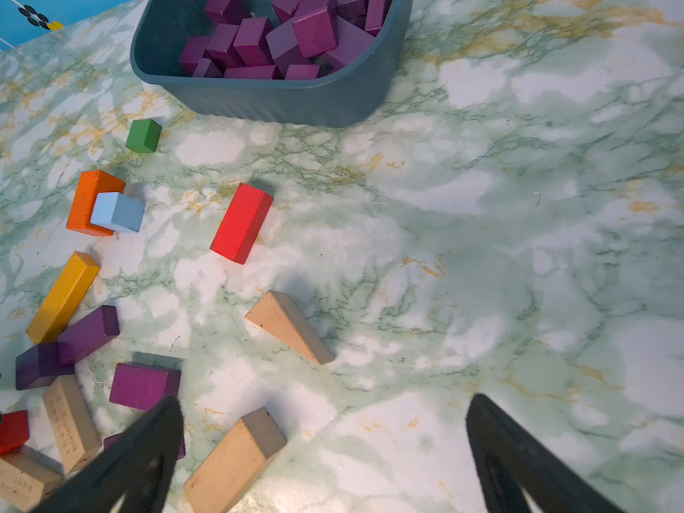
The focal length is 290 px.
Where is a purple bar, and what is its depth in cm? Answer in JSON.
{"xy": [143, 383], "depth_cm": 23.5}
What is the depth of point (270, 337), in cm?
22.6
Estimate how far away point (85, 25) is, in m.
0.442
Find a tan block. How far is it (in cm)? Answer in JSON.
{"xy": [239, 459], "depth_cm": 18.1}
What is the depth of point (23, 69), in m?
0.475
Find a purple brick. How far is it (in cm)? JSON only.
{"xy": [37, 365], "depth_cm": 26.4}
